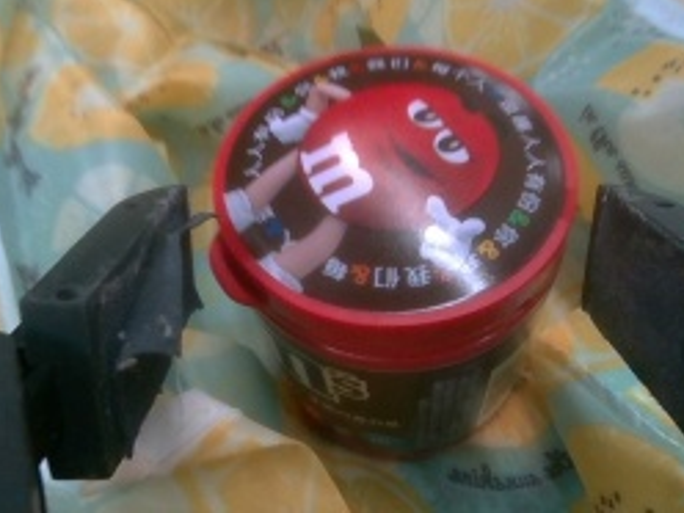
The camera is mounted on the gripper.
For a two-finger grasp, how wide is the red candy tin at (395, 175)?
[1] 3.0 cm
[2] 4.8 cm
[2]
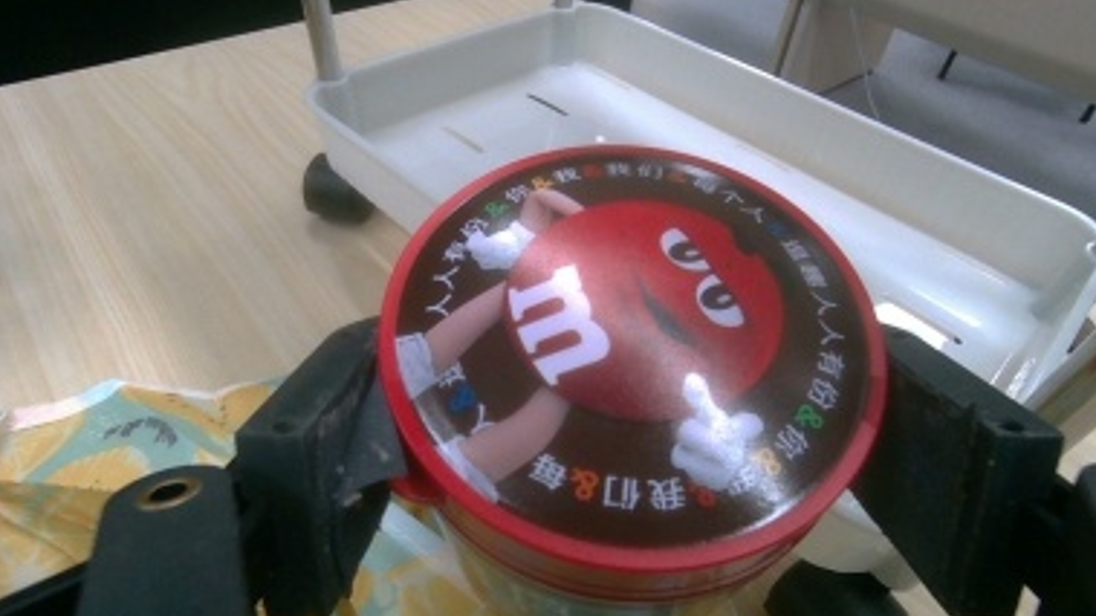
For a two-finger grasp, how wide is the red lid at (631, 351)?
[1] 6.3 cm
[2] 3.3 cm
[1]
